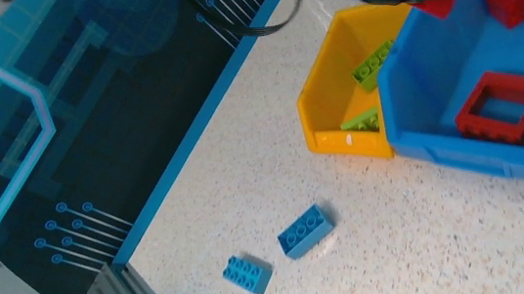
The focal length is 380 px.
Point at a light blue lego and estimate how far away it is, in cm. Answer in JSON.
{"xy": [312, 226], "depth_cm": 44.3}
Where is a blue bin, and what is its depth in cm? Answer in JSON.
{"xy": [438, 60], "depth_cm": 38.6}
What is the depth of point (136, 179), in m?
0.760
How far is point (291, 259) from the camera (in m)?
0.468
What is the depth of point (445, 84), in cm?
40.4
